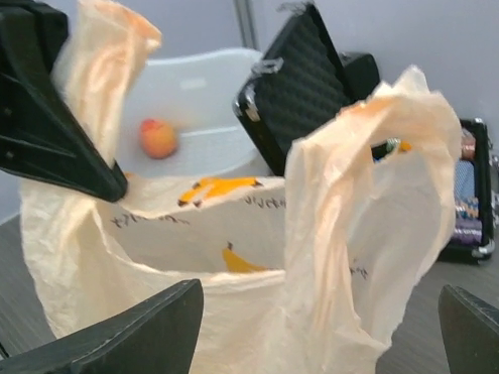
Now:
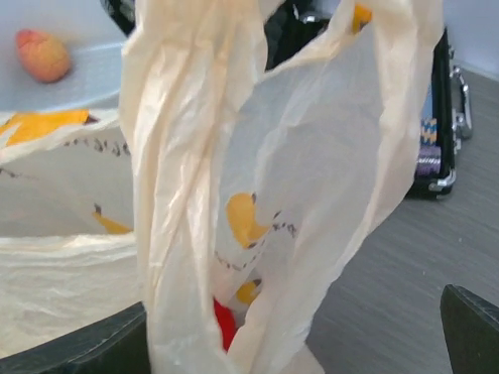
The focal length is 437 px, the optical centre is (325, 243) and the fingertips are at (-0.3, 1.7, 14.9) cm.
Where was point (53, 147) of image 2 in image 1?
[237, 200]
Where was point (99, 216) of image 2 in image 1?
[228, 252]
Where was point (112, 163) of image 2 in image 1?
[254, 213]
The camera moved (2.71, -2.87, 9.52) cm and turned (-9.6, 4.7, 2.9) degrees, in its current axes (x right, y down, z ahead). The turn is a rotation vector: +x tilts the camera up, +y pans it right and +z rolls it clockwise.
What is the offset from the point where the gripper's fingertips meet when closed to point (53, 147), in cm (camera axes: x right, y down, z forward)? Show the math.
Same point in image 1: (237, 200)
Lens distortion: small
Without the rotation = (237, 200) rotated by (9.6, -4.7, -2.9) degrees = (191, 128)
Parallax in x = 191 − 53 = 138 px
Pixels from centre = 191 − 325 = -134 px
Depth = (focal length × move right − pixels from centre × move ahead) / parallax = (437 × 2.71 − (-134) × 9.52) / 138 = (1184.27 − (-1275.68)) / 138 = 2459.95 / 138 = 17.8 cm
Right of the camera = (x − centre x) × depth / focal length = (53 − 325) × 17.8 / 437 = -11.1 cm
Down from the camera = (y − centre y) × depth / focal length = (147 − 243) × 17.8 / 437 = -3.9 cm
Offset = (right, down, depth) − fingertips = (-11.1, -3.9, 17.8) − (-0.3, 1.7, 14.9) = (-10.8, -5.6, 2.9) cm
Is that point where the fingertips would close? no
